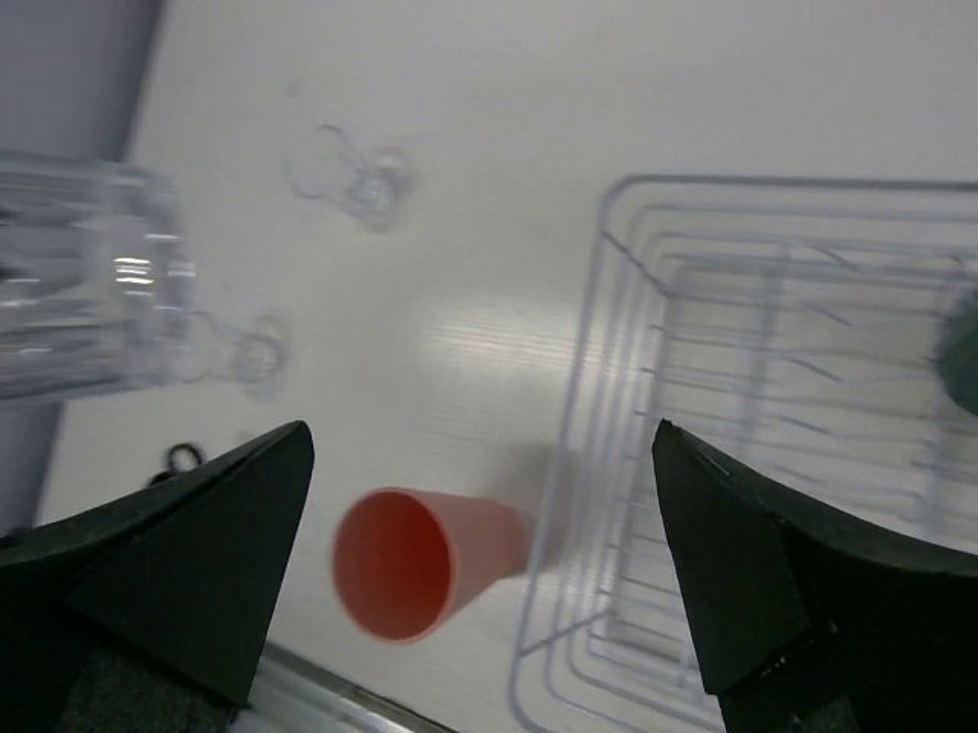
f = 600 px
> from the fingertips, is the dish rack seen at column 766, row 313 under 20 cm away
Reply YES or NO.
NO.
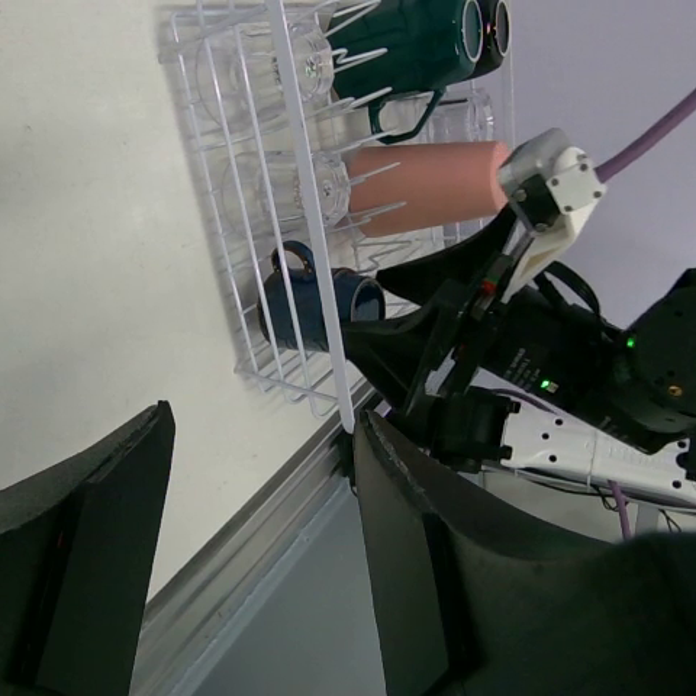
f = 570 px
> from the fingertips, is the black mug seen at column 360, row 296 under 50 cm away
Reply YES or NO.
YES.
